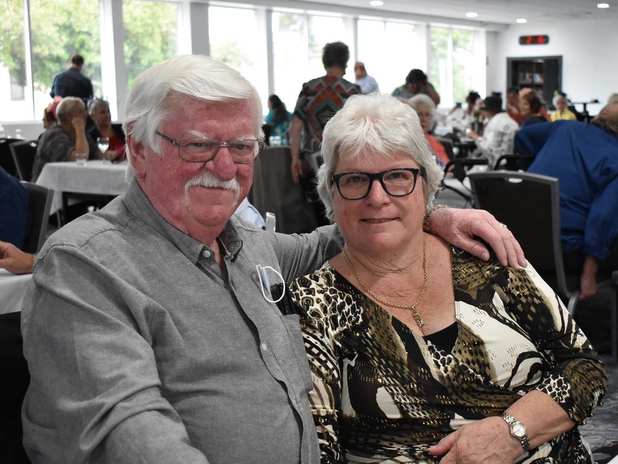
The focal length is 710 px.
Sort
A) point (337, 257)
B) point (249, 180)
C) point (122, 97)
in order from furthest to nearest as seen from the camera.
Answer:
point (122, 97) → point (337, 257) → point (249, 180)

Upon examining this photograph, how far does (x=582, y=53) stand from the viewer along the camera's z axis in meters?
21.0

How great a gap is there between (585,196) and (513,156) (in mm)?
1628

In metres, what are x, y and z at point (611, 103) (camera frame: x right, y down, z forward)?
(1.65, -0.70, 3.86)

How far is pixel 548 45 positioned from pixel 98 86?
14479mm

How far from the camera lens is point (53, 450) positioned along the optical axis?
3.67 feet

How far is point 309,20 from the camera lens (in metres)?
16.4

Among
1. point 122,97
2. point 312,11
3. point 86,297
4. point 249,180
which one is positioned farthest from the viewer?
point 312,11

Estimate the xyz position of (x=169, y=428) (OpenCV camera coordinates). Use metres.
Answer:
(-0.20, 0.29, 1.04)

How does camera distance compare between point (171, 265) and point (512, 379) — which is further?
point (512, 379)

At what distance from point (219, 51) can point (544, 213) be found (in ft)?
41.4

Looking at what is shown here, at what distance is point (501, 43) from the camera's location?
886 inches

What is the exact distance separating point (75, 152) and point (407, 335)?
5.02m

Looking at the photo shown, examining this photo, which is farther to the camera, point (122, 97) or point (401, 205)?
point (122, 97)

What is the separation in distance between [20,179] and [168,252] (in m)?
5.62

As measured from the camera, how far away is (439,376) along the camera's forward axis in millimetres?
1481

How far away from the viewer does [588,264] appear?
3367 mm

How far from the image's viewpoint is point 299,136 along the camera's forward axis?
5352 mm

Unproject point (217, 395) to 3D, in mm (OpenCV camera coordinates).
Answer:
(-156, 279, 1211)

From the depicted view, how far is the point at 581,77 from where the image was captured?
21156 millimetres

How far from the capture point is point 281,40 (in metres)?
16.0

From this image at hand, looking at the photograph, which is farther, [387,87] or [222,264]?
[387,87]

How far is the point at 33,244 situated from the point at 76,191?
289cm
